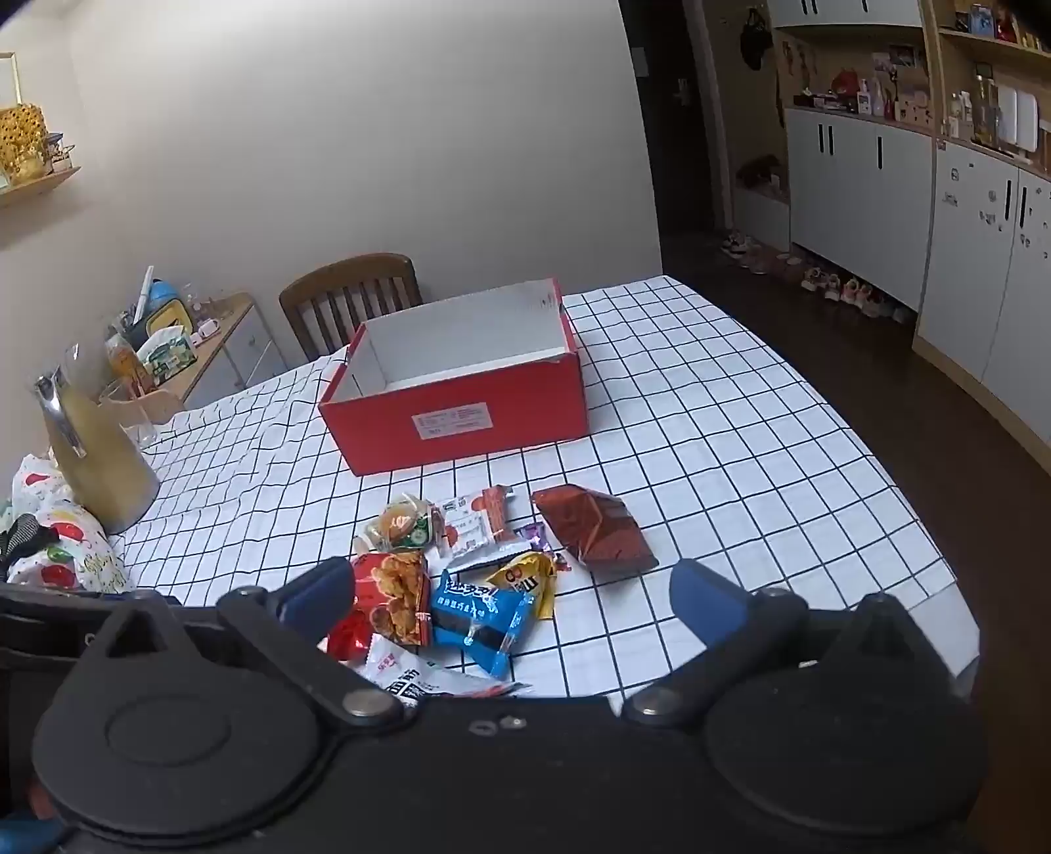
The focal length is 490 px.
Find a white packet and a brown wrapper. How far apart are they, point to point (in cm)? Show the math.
White packet: pixel (399, 671), depth ~ 32.6 cm
Brown wrapper: pixel (589, 523), depth ~ 36.6 cm
Offset across the image ~ 17.7 cm
Depth offset = 36.6 - 32.6 = 4.0 cm
Distance = sqrt(offset across the image**2 + depth offset**2) = sqrt(17.7**2 + 4.0**2) = 18.1 cm
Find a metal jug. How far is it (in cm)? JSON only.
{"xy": [104, 466], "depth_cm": 55.1}
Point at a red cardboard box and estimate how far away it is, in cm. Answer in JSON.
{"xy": [487, 351], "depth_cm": 68.2}
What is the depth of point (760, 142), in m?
2.275
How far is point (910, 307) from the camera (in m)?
1.560
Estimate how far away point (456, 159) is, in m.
1.192
